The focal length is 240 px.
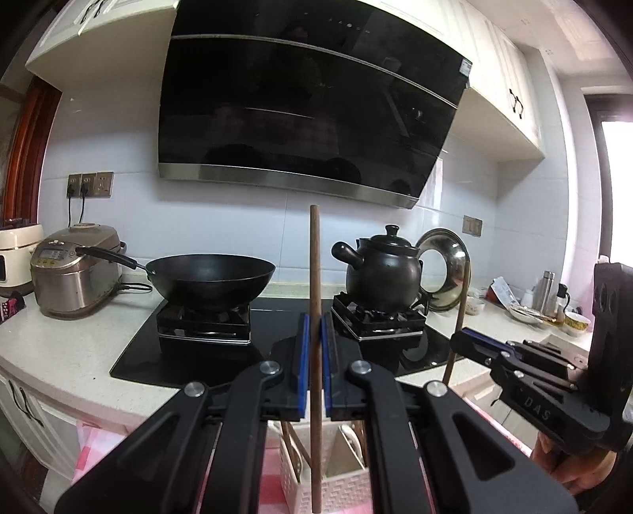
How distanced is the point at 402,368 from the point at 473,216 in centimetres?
103.7

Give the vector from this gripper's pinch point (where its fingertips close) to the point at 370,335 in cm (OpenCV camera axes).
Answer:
(13.8, 15.3, 44.9)

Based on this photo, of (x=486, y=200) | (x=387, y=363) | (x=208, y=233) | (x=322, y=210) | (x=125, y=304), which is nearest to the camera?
(x=387, y=363)

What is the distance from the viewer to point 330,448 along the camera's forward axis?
0.252 metres

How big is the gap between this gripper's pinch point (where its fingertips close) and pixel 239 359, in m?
0.372

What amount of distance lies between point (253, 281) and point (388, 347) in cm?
35.6

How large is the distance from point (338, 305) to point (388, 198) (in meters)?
0.424

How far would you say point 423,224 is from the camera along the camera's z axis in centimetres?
101.7

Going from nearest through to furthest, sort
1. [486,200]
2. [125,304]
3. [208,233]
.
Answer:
[125,304] → [208,233] → [486,200]

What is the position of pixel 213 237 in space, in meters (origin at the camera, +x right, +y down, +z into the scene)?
(-0.351, -0.079, 0.787)

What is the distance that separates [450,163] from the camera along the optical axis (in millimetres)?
1003

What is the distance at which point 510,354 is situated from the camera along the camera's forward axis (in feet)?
0.398

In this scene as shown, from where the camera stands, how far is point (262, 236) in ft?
2.738

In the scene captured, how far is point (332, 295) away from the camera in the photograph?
88.6 cm

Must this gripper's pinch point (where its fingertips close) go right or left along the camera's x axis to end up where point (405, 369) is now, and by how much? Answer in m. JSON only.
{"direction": "right", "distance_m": 0.190}

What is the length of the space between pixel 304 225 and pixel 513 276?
46.04 inches

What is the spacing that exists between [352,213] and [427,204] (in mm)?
382

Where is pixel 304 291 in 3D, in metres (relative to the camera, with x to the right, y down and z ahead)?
(-0.039, 0.112, 0.876)

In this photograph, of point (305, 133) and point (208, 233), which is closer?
point (305, 133)

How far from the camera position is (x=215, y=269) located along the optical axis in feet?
2.082

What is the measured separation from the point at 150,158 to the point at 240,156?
1.213 feet

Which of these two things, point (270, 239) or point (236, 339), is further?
point (270, 239)

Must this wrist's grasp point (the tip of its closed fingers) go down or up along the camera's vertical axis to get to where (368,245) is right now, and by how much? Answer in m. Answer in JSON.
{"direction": "up", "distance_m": 0.073}

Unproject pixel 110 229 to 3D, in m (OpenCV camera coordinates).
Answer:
(-0.646, -0.098, 0.566)

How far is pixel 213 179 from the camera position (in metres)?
0.674

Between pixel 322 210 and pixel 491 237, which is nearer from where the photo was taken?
pixel 322 210

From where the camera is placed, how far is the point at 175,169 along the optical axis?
61.9cm
